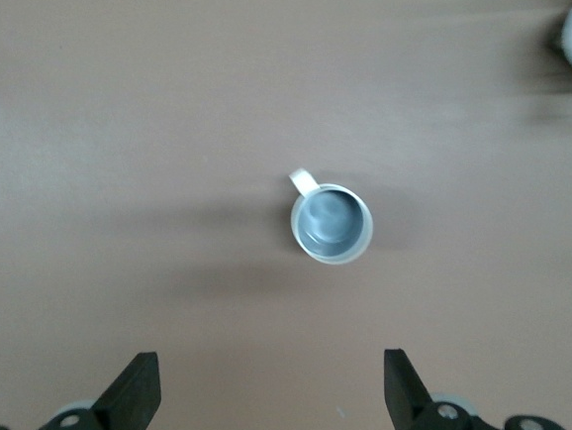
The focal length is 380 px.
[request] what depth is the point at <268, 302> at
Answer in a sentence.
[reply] The range from the camera to the point at <268, 302> is 21 inches.
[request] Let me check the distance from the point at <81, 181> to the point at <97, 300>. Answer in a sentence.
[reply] The point at <81, 181> and the point at <97, 300> are 7 inches apart.
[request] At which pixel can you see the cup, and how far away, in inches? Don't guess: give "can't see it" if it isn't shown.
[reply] <332, 224>, 19 inches
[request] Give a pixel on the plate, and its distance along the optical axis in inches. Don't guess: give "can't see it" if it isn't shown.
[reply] can't see it
